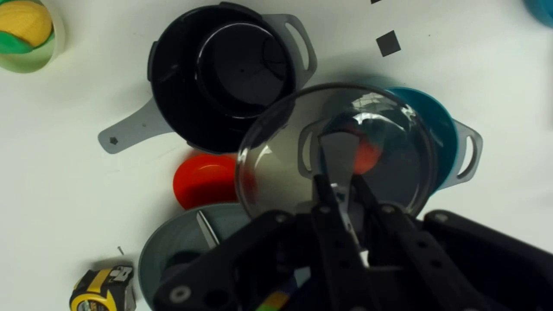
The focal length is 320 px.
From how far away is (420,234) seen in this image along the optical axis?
10.3 cm

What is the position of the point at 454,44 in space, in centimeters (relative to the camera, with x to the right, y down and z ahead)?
(16.6, -10.5, 29.7)

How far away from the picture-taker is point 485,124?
1.067 feet

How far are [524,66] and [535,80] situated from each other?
0.019m

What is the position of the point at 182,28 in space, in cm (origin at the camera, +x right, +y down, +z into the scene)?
(-7.3, -9.8, 24.4)

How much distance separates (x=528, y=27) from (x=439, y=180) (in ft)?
0.543

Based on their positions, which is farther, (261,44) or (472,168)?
(261,44)

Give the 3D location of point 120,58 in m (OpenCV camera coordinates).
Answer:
(-0.157, -0.098, 0.317)

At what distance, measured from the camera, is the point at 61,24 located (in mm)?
297

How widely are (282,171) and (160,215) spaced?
0.870ft

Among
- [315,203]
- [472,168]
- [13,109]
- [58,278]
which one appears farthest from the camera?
[58,278]

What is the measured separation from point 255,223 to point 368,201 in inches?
2.01

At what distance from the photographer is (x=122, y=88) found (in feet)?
1.077

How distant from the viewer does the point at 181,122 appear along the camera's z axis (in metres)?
0.267

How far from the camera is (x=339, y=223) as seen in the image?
11.4cm

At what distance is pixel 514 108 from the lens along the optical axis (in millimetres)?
317

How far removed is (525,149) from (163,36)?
0.367 m

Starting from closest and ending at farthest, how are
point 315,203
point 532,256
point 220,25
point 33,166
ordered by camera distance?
point 532,256 → point 315,203 → point 220,25 → point 33,166

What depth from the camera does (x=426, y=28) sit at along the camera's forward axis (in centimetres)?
29.3

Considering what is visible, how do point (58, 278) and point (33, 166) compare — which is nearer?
point (33, 166)

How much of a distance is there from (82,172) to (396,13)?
376 mm

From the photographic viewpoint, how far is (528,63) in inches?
11.81
